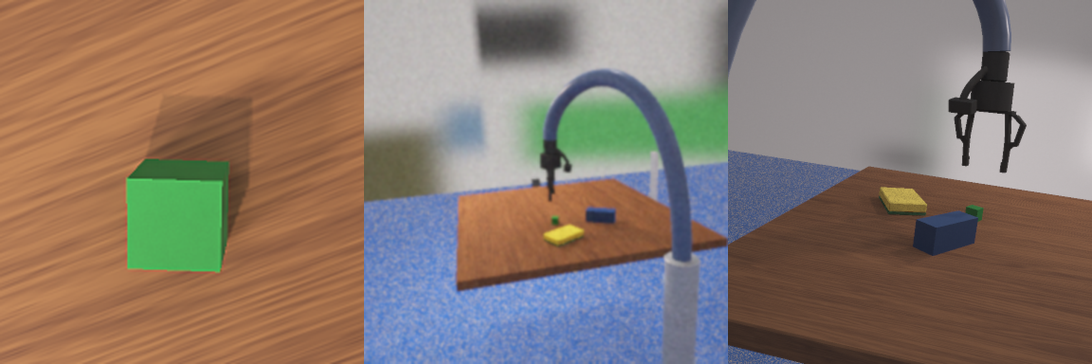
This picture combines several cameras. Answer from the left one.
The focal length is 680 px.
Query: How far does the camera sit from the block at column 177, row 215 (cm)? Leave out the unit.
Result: 18.5
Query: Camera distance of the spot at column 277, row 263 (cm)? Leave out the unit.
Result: 21.2
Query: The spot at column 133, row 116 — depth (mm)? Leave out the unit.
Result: 207
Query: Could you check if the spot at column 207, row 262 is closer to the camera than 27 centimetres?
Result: yep
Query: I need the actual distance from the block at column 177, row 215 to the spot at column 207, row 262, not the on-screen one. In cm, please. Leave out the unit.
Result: 1.5
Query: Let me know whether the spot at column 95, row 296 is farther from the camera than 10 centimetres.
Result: yep
